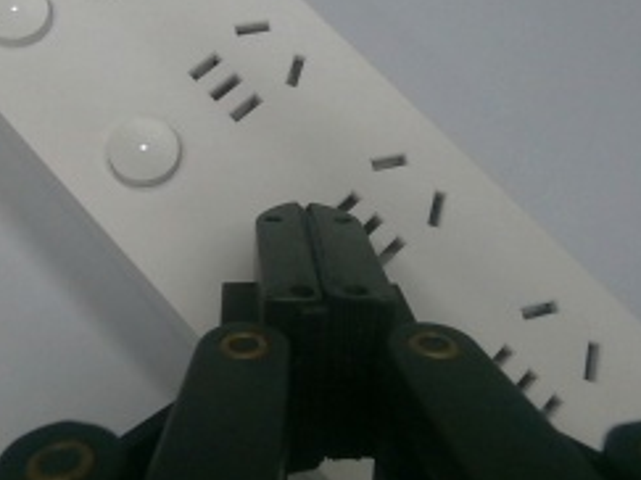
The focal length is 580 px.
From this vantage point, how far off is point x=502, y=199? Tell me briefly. The scene depth at point x=502, y=199 is 12.5 cm.
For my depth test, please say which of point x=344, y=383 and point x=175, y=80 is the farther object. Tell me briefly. For point x=344, y=383 versus point x=175, y=80, the deeper object is point x=175, y=80.
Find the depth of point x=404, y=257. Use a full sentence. Seen from the camera, point x=404, y=257 lies at a depth of 11.7 cm.
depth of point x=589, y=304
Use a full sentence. From where the picture was taken, point x=589, y=304 is about 12.3 cm away.
